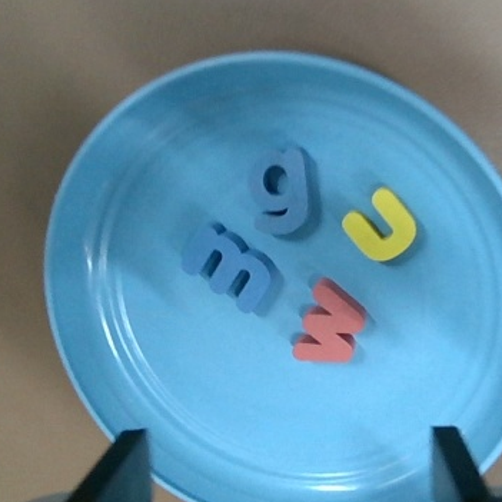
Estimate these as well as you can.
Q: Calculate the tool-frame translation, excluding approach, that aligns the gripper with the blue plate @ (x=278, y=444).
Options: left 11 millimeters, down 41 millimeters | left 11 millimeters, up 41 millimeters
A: left 11 millimeters, down 41 millimeters
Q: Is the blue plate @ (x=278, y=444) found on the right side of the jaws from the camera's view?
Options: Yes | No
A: No
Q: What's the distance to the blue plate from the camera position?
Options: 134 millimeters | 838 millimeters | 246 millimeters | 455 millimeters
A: 246 millimeters
